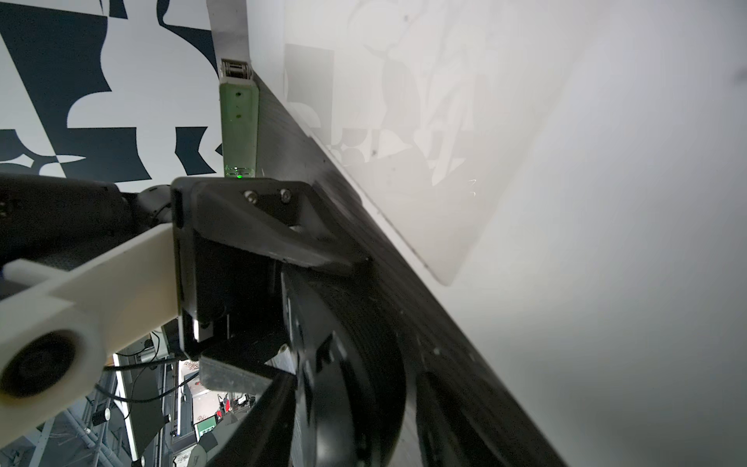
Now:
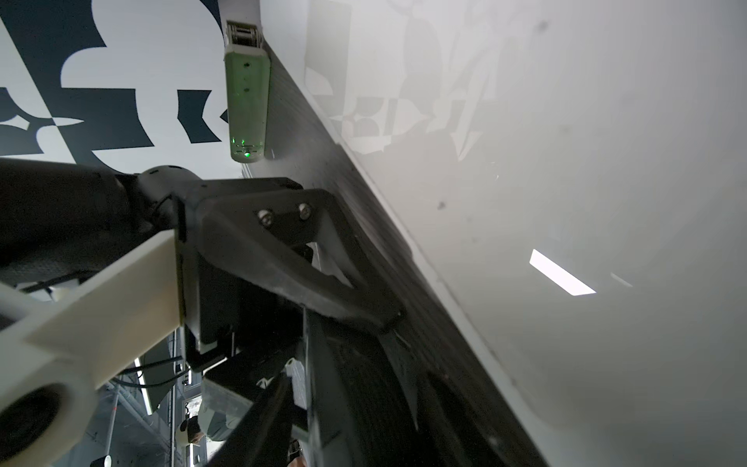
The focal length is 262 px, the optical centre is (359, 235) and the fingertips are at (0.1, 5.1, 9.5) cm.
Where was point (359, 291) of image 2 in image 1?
[332, 244]
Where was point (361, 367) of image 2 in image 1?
[340, 296]
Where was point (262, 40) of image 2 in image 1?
[252, 73]
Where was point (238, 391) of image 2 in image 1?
[233, 364]
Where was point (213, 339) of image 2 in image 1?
[209, 319]
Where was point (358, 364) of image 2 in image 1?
[338, 294]
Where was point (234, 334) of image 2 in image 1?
[228, 316]
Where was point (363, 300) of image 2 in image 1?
[336, 249]
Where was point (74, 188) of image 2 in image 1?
[84, 196]
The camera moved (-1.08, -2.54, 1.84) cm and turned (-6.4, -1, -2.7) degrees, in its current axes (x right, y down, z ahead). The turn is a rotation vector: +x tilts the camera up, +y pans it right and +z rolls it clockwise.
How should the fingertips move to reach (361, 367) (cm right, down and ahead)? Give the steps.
In image 1: (340, 296)
Lens distortion: small
Corrected for the turn = (340, 296) rotated by (6.4, 1, 2.7) degrees = (343, 265)
Parallax in y = 265 − 367 = -102 px
Pixels from centre = 265 − 235 = 30 px
Depth = (focal length × move down − pixels from centre × move ahead) ÷ parallax = (262 × (-2.54) − 30 × 1.84) ÷ (-102) = (-665.48 − 55.2) ÷ (-102) = -720.68 ÷ (-102) = 7.1 cm
Right of the camera ≈ 0.0 cm
Down from the camera ≈ 3.3 cm
Offset = (right, down, depth) − fingertips = (0.0, 3.3, 7.1) − (0.1, 5.1, 9.5) = (-0.1, -1.8, -2.4) cm
Between the fingers? no
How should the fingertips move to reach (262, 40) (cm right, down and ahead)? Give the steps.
In image 1: (252, 73)
Lens distortion: small, but non-square pixels can throw off triangulation
Depth ≈ 20.5 cm
Right of the camera ≈ -7.6 cm
Down from the camera ≈ -14.3 cm
Offset = (right, down, depth) − fingertips = (-7.6, -14.3, 20.5) − (0.1, 5.1, 9.5) = (-7.7, -19.4, 11.0) cm
Between the fingers? no
